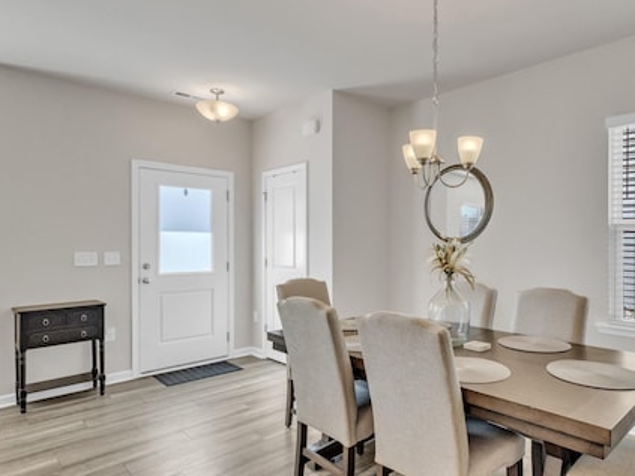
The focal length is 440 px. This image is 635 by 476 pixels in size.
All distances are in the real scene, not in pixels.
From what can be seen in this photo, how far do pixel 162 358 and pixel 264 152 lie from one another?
7.82 feet

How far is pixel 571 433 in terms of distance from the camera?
1.31 metres

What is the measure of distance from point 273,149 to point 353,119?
1.05m

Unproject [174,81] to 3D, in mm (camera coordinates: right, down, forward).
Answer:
(-1218, -1360, 4044)

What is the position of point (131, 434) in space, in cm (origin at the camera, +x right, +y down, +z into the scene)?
(-125, 135, 317)

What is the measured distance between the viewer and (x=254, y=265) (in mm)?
5198

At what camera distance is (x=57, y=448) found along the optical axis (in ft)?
9.93

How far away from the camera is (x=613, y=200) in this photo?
2.84m

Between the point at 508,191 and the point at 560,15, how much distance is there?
1345 mm

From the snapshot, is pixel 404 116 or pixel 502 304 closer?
pixel 502 304

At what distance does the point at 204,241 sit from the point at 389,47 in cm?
283

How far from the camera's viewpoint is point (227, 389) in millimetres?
4008

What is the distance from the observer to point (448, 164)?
3899 mm

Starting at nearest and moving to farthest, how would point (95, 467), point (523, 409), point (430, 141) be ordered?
point (523, 409) → point (430, 141) → point (95, 467)

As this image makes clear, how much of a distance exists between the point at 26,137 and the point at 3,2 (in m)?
1.41

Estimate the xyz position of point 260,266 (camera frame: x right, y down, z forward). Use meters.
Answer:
(-0.62, 0.32, 5.07)

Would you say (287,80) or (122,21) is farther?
(287,80)

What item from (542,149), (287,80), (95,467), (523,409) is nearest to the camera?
(523,409)

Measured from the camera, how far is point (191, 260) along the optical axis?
4.82m

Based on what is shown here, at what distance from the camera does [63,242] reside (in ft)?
13.5

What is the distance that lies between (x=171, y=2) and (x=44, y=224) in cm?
235

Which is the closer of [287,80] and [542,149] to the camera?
[542,149]

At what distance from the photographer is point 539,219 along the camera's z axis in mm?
3249
